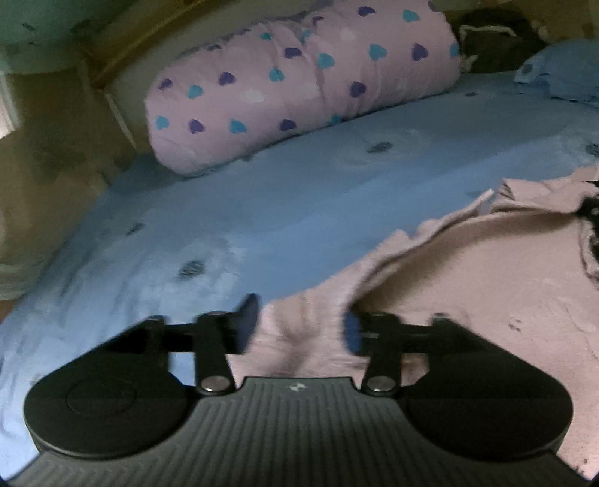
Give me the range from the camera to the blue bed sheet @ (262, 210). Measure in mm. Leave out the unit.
419

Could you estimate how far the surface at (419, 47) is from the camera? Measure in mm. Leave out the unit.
486

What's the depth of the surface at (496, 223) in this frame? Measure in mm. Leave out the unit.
161

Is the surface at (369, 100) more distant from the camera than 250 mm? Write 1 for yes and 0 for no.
1

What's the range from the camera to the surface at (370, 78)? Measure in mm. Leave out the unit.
543

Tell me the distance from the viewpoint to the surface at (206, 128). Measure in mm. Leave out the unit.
624

